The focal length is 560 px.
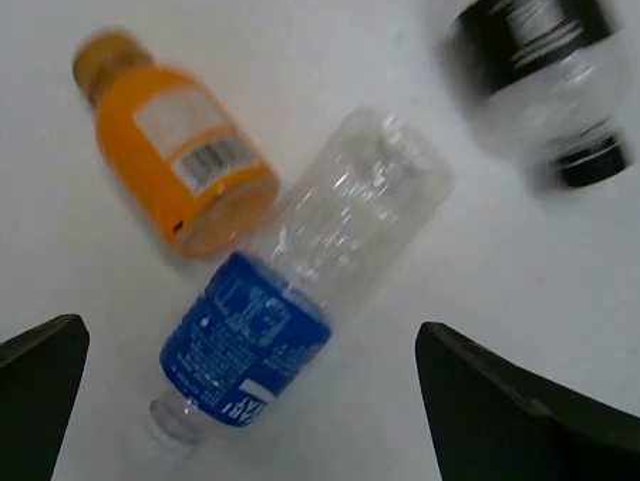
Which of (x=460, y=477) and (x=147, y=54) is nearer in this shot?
(x=460, y=477)

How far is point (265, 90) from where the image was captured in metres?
0.32

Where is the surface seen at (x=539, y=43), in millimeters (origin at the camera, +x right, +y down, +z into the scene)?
(99, -89, 265)

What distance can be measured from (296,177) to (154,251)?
93mm

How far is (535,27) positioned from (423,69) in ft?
0.23

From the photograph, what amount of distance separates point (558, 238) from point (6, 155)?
0.32 m

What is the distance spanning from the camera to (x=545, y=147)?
0.30 metres

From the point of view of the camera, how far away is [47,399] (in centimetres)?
12.0

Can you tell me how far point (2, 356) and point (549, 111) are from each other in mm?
261

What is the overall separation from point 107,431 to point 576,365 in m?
0.28

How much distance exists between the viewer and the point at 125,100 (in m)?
0.26

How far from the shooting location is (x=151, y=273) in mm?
318

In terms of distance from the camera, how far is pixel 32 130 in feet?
1.04

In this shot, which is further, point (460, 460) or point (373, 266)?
point (373, 266)

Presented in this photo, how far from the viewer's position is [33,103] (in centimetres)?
31.8

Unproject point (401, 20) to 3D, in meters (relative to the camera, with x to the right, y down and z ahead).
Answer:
(0.045, -0.122, 0.320)

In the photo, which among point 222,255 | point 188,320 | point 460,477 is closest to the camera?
point 460,477

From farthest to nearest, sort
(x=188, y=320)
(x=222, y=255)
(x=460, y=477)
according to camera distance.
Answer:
1. (x=222, y=255)
2. (x=188, y=320)
3. (x=460, y=477)

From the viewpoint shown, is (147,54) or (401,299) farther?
(401,299)

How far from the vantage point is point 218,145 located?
25.4 centimetres

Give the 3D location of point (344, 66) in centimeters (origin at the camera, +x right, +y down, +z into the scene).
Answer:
(1.3, -9.7, 32.0)

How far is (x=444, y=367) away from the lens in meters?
0.13
